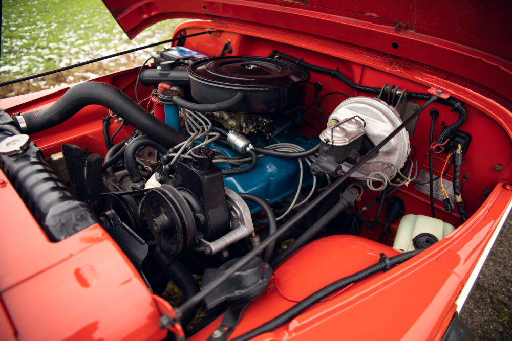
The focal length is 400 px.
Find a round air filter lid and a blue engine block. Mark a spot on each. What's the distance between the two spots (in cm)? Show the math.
Round air filter lid: pixel (248, 71), depth: about 116.4 cm
Blue engine block: pixel (269, 171), depth: about 109.2 cm
Offset across the image: about 29.3 cm
Depth offset = 116.4 - 109.2 = 7.2 cm
Straight-line distance = sqrt(offset across the image^2 + depth offset^2) = sqrt(29.3^2 + 7.2^2) = 30.2 cm
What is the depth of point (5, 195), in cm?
75.7
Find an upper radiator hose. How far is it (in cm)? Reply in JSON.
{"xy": [105, 100], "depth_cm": 104.1}
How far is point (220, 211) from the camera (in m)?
0.899
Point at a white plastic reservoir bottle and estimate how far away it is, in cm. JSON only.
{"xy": [420, 231], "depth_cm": 98.8}
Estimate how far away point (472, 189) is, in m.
1.055
